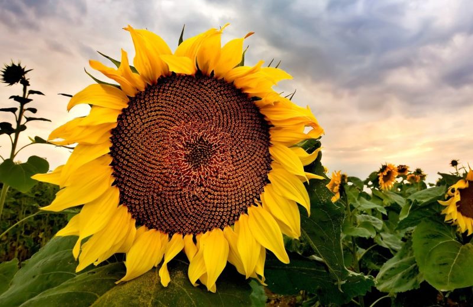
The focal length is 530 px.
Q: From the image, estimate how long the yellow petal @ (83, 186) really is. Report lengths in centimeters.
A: About 7.7 cm
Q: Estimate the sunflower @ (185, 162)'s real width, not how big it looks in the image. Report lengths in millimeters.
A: About 257 mm
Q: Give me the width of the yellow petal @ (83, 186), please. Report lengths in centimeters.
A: About 3.0 cm
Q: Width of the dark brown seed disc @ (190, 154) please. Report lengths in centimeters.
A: About 15.5 cm
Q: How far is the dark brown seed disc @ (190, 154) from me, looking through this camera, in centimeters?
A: About 51.6 cm
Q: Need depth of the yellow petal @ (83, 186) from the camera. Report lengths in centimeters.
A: About 50.3 cm
